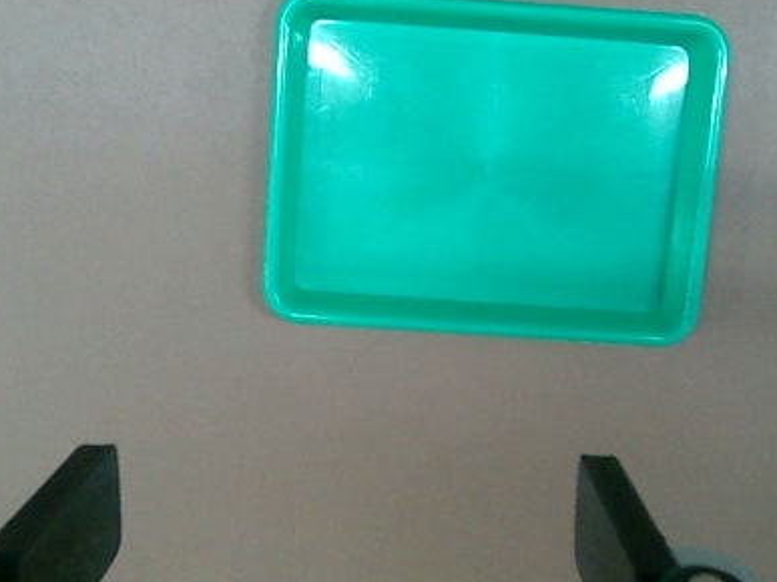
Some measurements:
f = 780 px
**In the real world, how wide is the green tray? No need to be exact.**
338 mm

